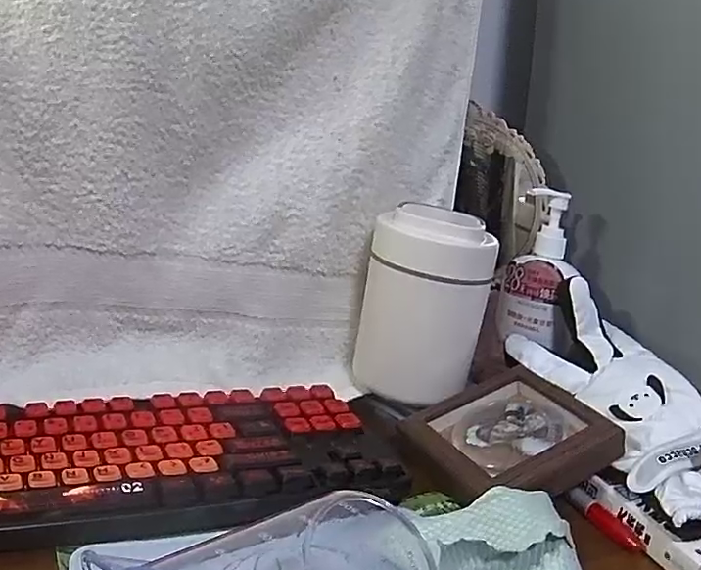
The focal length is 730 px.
Query: How far are the surface at (648, 412) and the surface at (619, 139) from each other? In centimetres, please.
Result: 25.0
Query: what's the real distance the surface at (363, 356) to the surface at (363, 73)
In centimetres, please.
Result: 20.9
Query: The surface at (102, 466) from the surface at (658, 325), distance? In centimetres, please.
Result: 44.4
Query: Determine whether the surface at (51, 321) is positioned at a distance of less than 27 cm from the camera. (Y/N)
Result: N
Query: Need to know how much deeper the surface at (619, 139) is than the surface at (363, 73). In centimetres, please.
Result: 7.9
Query: How do the surface at (363, 356) and the surface at (102, 466) compare, which is closer to the camera?
Result: surface at (102, 466)
Query: What's the camera depth reading for the surface at (648, 412)? In centimetres, please.
Result: 47.3
Query: How far does the camera sit from the surface at (658, 325)? In centimetres, please.
Result: 56.7
